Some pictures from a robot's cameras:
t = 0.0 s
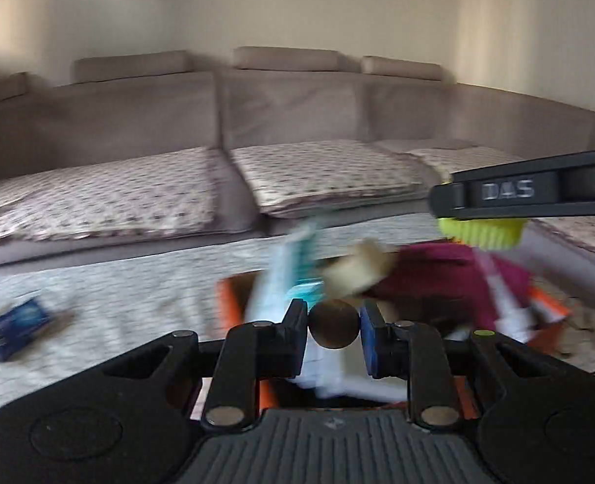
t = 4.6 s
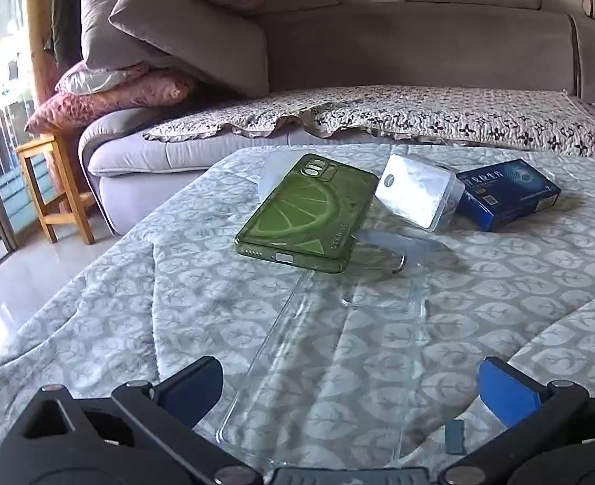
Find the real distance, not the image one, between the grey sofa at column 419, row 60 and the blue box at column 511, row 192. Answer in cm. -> Around 103.6 cm
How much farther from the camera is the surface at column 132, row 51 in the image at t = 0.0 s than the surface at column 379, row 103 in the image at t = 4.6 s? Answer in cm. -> 32.5 cm
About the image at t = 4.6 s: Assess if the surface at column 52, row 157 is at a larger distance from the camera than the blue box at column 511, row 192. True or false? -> True
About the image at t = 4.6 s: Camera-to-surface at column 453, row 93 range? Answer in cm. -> Around 90.4 cm
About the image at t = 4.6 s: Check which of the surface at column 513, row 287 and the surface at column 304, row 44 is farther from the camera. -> The surface at column 304, row 44
